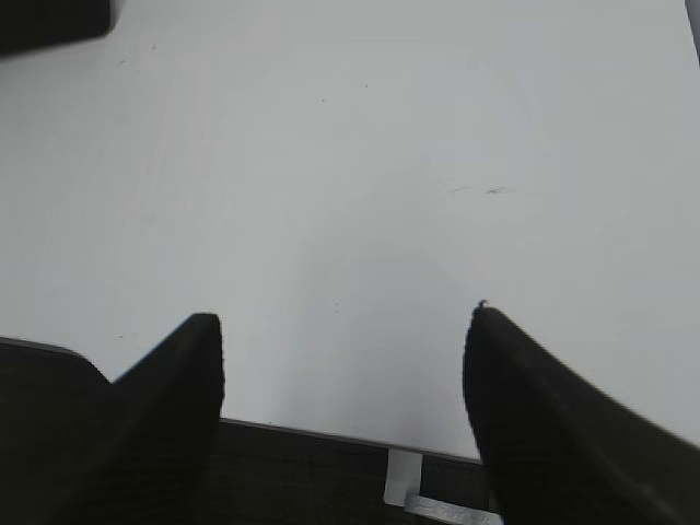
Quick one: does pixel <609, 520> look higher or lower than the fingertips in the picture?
lower
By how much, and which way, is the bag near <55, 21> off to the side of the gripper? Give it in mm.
left by 203
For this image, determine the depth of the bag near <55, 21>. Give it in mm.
388
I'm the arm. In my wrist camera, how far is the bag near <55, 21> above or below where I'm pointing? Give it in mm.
up by 57
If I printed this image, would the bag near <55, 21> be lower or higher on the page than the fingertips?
higher
